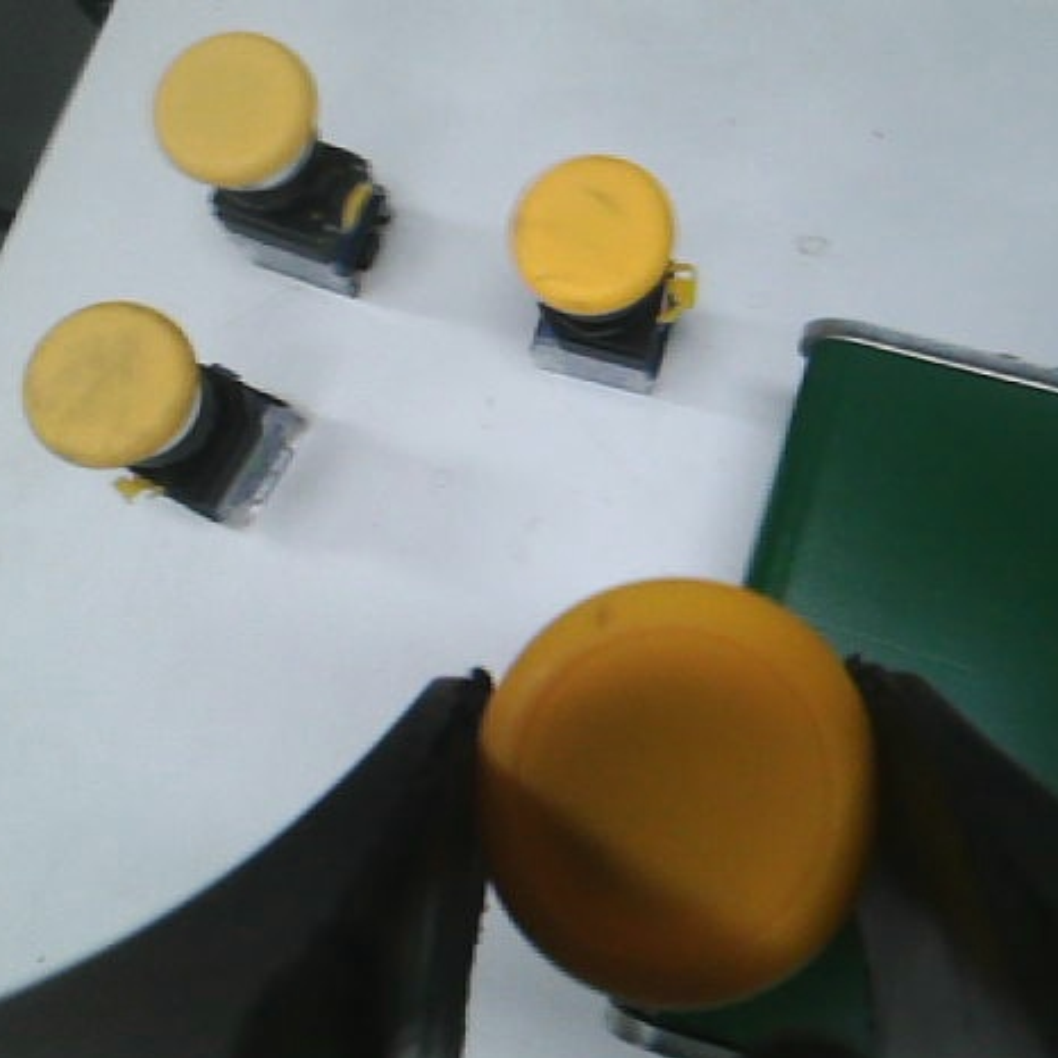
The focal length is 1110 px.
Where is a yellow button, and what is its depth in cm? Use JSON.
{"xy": [679, 782], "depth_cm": 10.4}
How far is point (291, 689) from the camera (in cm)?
30.7
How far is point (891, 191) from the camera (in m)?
0.334
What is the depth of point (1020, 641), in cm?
23.8
